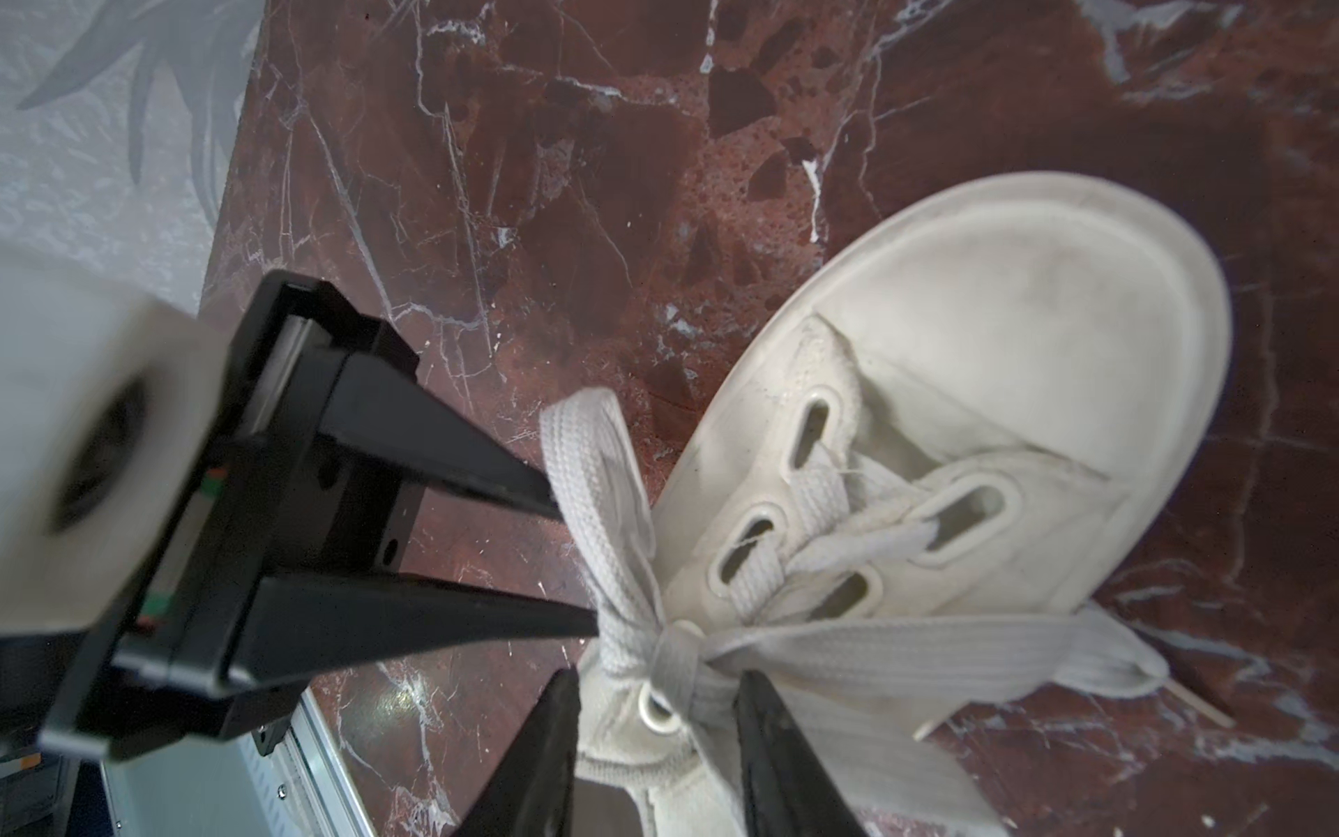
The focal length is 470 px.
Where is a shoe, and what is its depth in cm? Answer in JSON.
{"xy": [936, 455], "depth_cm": 10.4}
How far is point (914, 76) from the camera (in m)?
0.15
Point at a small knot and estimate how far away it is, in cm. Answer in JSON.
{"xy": [676, 658], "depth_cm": 10.2}
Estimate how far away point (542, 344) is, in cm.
22.8
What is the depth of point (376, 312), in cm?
30.4
